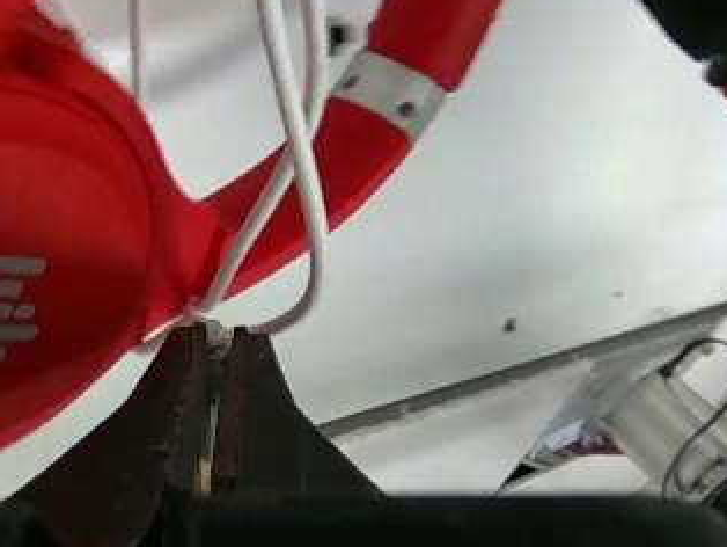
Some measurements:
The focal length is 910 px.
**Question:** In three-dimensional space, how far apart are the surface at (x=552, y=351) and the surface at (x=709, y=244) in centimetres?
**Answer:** About 14.1cm

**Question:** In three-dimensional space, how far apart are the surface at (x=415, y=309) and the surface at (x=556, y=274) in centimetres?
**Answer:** About 10.7cm

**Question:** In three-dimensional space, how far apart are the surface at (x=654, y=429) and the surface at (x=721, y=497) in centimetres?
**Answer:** About 5.8cm

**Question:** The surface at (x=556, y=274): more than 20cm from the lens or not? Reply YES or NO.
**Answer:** YES

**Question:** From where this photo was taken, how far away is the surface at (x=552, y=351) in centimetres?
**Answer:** About 54.4cm

